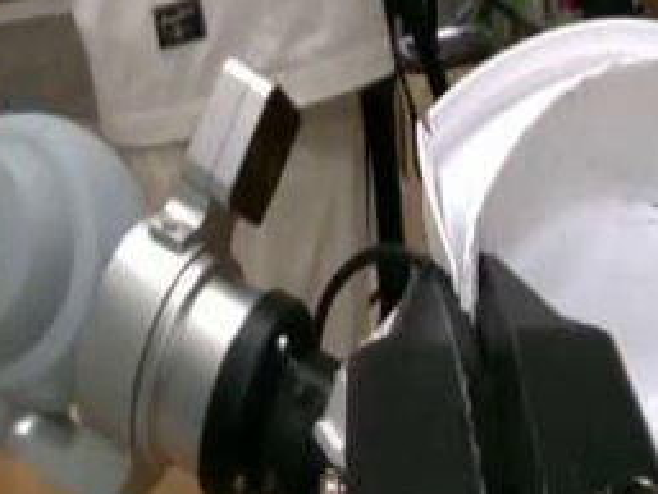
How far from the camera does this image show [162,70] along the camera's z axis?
0.855 m

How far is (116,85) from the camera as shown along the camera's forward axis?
0.885 m

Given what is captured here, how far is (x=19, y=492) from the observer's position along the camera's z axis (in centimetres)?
187.1

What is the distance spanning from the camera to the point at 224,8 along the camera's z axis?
833 mm

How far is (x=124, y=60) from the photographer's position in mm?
870

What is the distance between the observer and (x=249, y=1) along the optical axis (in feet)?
2.726

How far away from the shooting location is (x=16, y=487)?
6.232 ft

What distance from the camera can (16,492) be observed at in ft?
6.140

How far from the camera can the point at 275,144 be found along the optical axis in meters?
0.386
